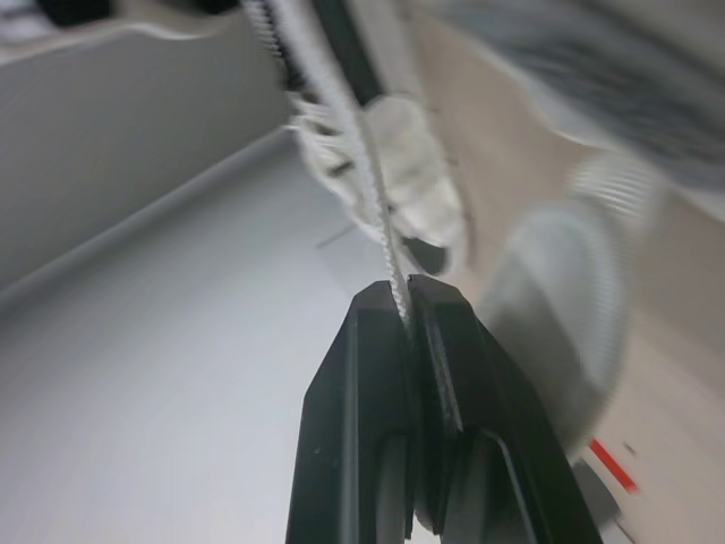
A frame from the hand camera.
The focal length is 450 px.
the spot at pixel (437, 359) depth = 6.3 cm.
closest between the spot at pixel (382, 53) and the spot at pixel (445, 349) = The spot at pixel (445, 349).
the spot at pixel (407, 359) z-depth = 6.5 cm.
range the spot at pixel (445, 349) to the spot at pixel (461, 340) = 0.4 cm.
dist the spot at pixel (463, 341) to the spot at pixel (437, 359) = 0.6 cm.
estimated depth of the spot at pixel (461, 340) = 6.6 cm.
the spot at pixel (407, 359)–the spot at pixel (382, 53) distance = 21.7 cm.
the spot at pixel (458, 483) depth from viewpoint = 6.0 cm.
